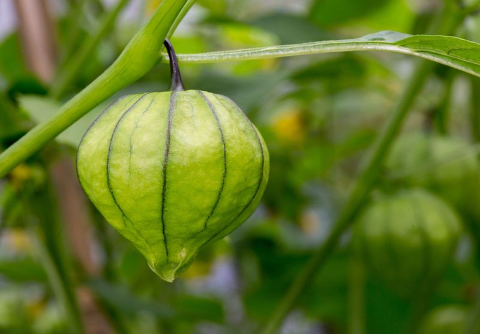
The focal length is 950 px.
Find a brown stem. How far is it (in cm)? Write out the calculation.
Pixel: (174, 68)
Edges: (167, 38), (179, 91)
Span in pixels = sqrt((179 - 167)**2 + (91 - 38)**2) = 54 px
Real span ~ 1.3 cm
Depth = focal length * real span / span in pixels = 950 * 1.3 / 54 = 22.9 cm
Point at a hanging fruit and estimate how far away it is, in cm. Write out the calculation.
Pixel: (174, 170)
Edges: (78, 168), (267, 173)
Span in pixels = sqrt((267 - 78)**2 + (173 - 168)**2) = 189 px
Real span ~ 4.4 cm
Depth = focal length * real span / span in pixels = 950 * 4.4 / 189 = 22.1 cm
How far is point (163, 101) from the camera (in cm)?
22.3
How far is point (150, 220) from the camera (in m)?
0.221
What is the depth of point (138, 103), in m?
0.223
